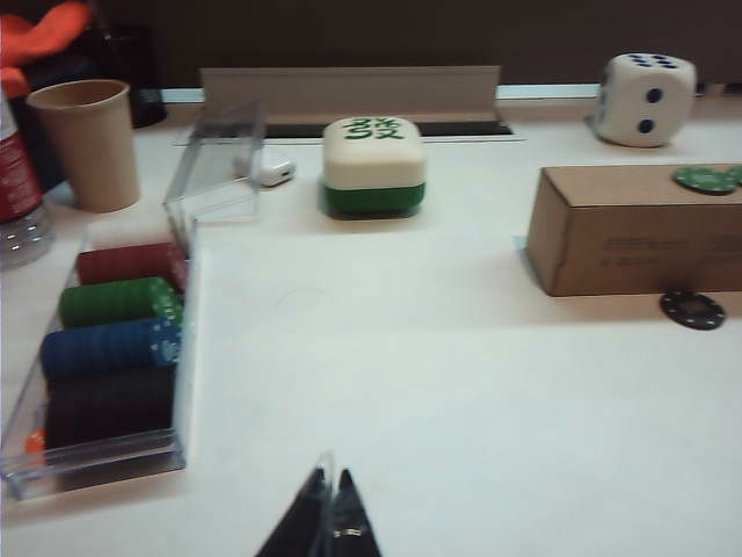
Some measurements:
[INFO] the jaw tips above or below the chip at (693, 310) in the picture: below
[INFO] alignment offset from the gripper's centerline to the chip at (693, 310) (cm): 21 to the right, then 10 down
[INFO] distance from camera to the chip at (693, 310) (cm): 34
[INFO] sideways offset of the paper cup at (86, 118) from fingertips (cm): 22 to the left
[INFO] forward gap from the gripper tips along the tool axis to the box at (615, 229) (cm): 24
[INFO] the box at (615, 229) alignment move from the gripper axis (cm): 15 to the right, then 5 down
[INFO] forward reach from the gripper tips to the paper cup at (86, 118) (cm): 35
